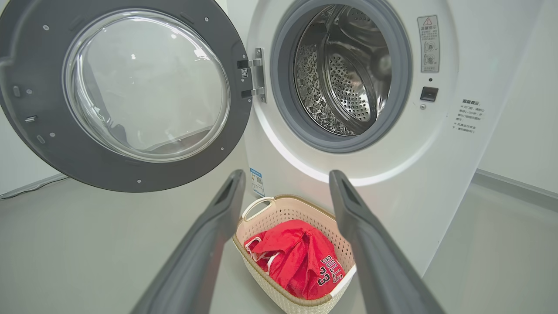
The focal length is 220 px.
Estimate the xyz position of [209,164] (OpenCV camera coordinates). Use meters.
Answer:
(-0.184, -0.019, 0.578)

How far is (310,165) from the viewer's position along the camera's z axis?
1.961ft

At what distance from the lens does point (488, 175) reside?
2.679ft

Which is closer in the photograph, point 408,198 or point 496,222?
point 408,198

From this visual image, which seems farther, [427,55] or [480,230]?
[480,230]

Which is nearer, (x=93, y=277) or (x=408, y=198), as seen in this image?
(x=408, y=198)

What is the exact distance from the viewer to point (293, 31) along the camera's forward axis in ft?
1.623

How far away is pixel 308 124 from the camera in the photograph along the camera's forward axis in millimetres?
617

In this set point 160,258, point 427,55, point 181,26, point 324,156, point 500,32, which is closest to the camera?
point 500,32

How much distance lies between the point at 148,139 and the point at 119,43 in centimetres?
18.0

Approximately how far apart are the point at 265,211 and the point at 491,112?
20.75 inches

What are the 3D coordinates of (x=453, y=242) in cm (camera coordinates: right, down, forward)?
(56.5, 22.8, 65.5)

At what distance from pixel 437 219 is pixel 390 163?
13.9 centimetres

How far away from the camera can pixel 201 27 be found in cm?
46.1

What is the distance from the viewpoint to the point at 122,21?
0.371 metres

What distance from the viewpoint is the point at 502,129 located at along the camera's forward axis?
28.45 inches

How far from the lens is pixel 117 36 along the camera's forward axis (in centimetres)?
37.4

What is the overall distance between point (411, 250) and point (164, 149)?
58.2cm

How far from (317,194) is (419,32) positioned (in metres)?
0.411

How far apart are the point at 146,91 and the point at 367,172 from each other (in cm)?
50.0

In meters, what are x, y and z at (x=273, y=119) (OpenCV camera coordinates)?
(-0.009, -0.154, 0.626)

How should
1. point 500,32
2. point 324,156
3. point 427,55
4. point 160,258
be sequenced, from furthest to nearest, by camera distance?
point 160,258 > point 324,156 > point 427,55 > point 500,32

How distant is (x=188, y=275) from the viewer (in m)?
0.060
